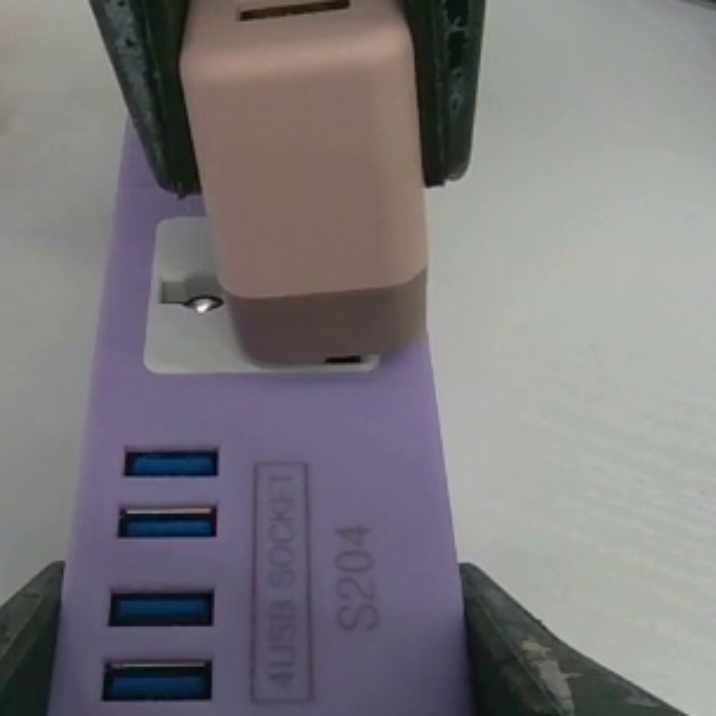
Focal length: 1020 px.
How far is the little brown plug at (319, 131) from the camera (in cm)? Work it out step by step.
True size ~ 2.5 cm
Edges: (196, 146), (419, 120)
Apparent size = sqrt((419 - 196)**2 + (146 - 120)**2) = 225 px
Distance = focal length * true size / apparent size = 1020 * 2.5 / 225 = 11.3 cm
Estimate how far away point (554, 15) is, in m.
0.27
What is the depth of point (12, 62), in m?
0.28
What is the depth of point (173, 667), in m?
0.12
